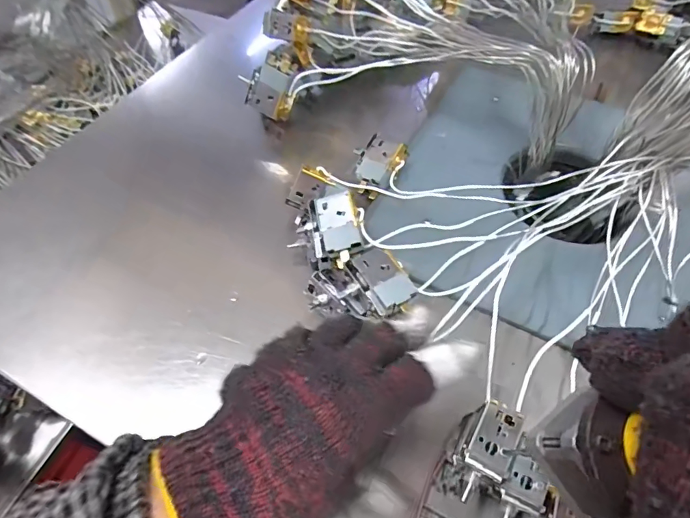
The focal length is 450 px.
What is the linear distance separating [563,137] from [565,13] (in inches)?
9.33

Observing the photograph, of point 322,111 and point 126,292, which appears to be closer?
point 126,292

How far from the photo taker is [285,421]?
0.738 ft

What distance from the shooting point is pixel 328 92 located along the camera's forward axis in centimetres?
56.1

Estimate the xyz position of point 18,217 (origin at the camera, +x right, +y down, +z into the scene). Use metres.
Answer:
(-0.306, -0.039, 0.425)

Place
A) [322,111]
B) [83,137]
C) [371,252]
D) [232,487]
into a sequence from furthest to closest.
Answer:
[322,111] > [83,137] > [371,252] > [232,487]

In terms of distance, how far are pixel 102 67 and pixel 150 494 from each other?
0.93 meters

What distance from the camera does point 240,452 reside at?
21.8 cm

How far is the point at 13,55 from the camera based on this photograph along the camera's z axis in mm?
692

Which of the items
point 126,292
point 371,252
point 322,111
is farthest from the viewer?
point 322,111

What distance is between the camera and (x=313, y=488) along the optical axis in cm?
22.2

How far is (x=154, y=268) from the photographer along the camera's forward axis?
0.54 m

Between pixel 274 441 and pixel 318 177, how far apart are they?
0.25 meters

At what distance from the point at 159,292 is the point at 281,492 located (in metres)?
0.39

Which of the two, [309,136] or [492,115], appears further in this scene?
[309,136]

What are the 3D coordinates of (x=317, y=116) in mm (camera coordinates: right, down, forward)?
(-35, -179, 571)

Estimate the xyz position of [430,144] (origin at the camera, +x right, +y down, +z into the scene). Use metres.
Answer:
(0.092, -0.124, 0.491)

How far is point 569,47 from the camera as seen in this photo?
42.0 centimetres

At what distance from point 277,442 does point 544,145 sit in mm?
372

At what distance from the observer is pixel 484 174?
0.47 m

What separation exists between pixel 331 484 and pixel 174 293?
39.5 centimetres

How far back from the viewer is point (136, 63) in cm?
94.4

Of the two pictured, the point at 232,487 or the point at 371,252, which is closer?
the point at 232,487
